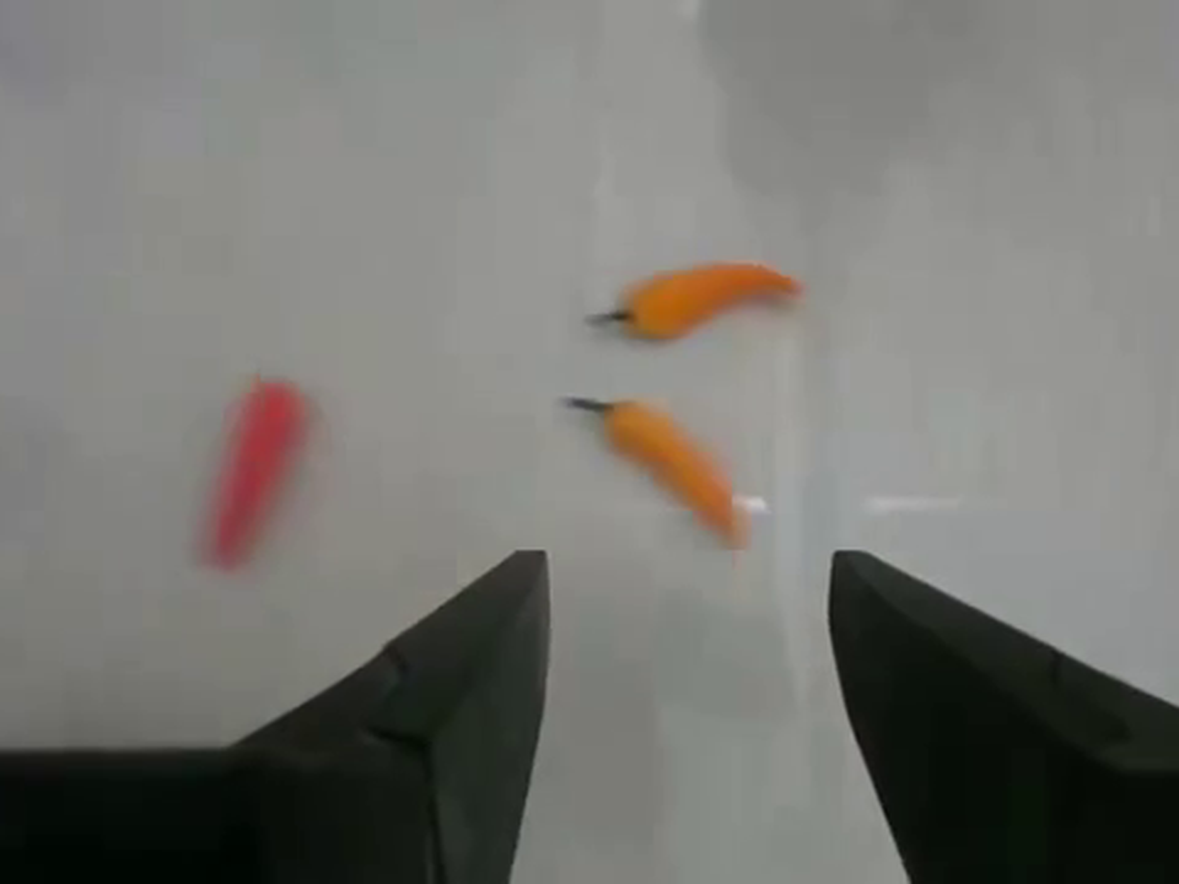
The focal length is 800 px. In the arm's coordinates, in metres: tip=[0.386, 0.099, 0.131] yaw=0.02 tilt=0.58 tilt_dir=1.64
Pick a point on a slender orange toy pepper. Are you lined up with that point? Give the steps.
Slender orange toy pepper: at (644, 430)
Spot straight below the gripper: (671, 605)
Error right in the picture ~ -0.007 m
Error up in the picture ~ 0.051 m
Picture right, in the arm's axes = (cos(yaw), sin(yaw)) = (cos(0.02), sin(0.02)) = (1.000, 0.020)
Picture up, in the arm's axes = (-sin(yaw), cos(yaw)) = (-0.020, 1.000)
Move = error right * picture right + error up * picture up = -0.007 * (1.000, 0.020) + 0.051 * (-0.020, 1.000) = (-0.008, 0.051) m
Target = tip + move = (0.386, 0.099) + (-0.008, 0.051) = (0.378, 0.150) m
Length of the move = sqrt((-0.008)**2 + 0.051**2) = 0.052 m
Lined up (within 0.02 m)? 0.052 >= 0.02, so no
